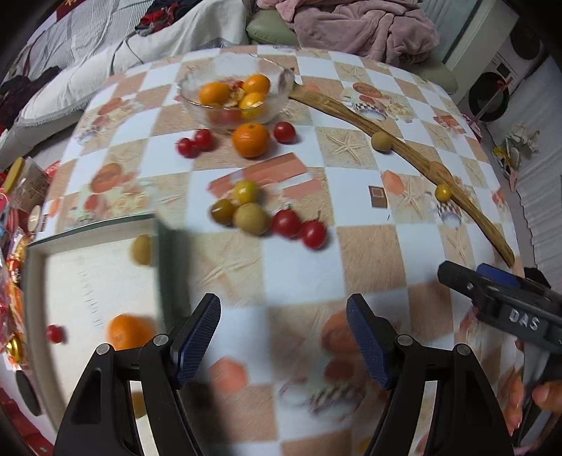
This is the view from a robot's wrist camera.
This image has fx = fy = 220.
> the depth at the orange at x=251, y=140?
Estimated at 18.1 centimeters.
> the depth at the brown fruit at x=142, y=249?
Estimated at 14.2 centimeters.
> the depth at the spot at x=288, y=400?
Estimated at 14.1 centimeters.
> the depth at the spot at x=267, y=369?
Estimated at 14.8 centimeters.
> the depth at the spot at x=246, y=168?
Estimated at 19.9 centimeters.
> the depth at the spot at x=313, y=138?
Estimated at 22.1 centimeters.
